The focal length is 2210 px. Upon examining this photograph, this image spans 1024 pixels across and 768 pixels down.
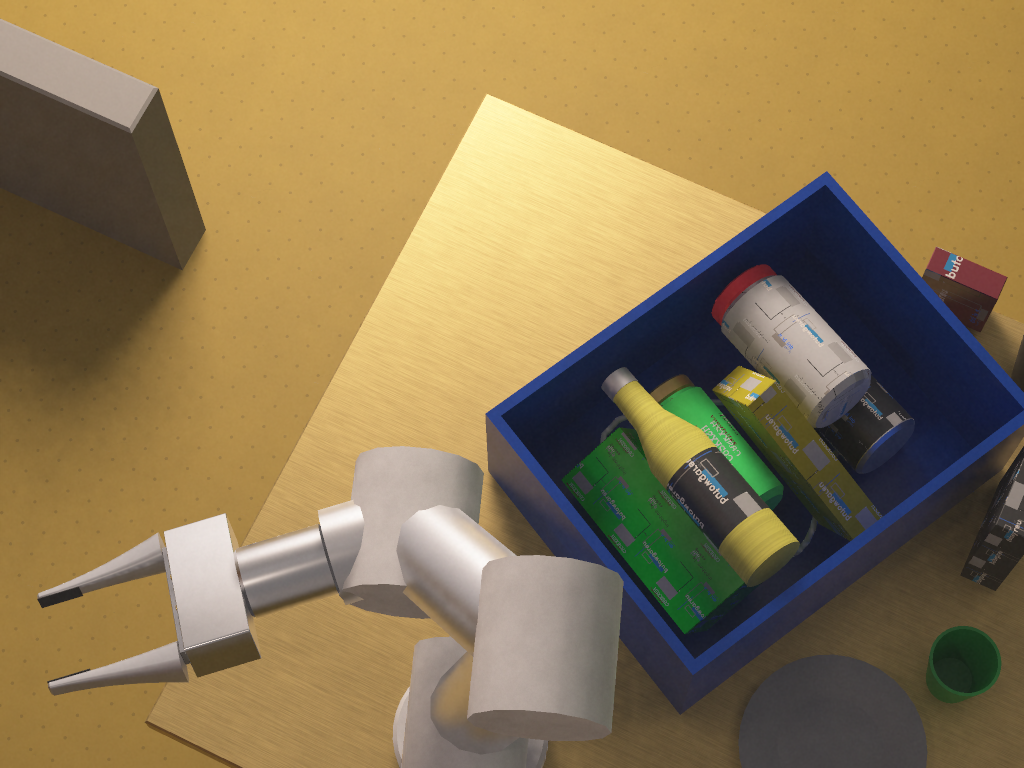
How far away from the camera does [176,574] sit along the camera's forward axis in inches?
72.64

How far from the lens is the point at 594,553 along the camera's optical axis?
1952 mm

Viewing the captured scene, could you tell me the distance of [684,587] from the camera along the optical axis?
202.9 cm

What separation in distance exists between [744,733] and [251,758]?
459 millimetres

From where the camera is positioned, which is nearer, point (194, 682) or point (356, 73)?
point (194, 682)

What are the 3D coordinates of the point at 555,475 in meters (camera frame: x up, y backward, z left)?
(-0.089, -2.146, -0.042)

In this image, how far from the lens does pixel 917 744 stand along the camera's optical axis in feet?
6.70

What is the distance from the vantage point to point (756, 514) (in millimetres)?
1946

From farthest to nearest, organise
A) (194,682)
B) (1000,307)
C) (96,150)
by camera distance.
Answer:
(1000,307) > (96,150) > (194,682)

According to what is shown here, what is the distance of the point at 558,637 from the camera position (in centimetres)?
163.9

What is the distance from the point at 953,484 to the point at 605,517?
0.32 m

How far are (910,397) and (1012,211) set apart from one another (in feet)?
2.81

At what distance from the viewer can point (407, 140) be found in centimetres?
298.6

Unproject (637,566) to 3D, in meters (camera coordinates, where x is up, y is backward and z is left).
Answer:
(-0.169, -2.046, -0.116)

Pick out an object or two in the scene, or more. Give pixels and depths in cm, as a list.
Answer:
- box (964,287): 212.4 cm

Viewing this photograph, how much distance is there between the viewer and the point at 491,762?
1.90 m

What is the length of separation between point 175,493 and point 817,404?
1.07 meters

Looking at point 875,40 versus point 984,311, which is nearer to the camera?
point 984,311
